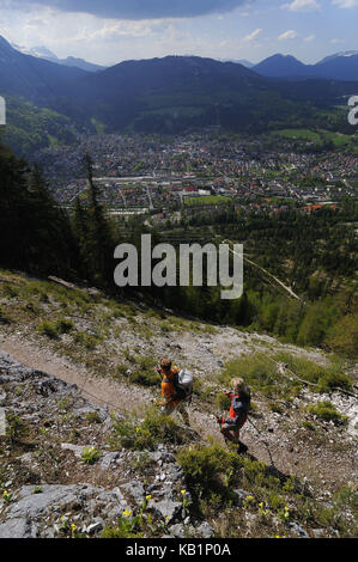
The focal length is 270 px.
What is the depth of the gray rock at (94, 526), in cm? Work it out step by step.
Edges: (86, 531), (103, 524)
Physical size ~ 30.2 cm
Size in the image = sqrt((103 - 86)**2 + (531 - 524)**2) = 18 px
Distance from the camera = focal length * physical size / size in the image = 270 * 30.2 / 18 = 453.0 cm
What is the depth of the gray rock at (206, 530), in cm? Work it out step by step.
Edges: (196, 529), (213, 529)
Physical size ~ 29.0 cm
Size in the image = 213 - 196 = 17 px
Distance from the camera = focal length * physical size / size in the image = 270 * 29.0 / 17 = 460.6 cm
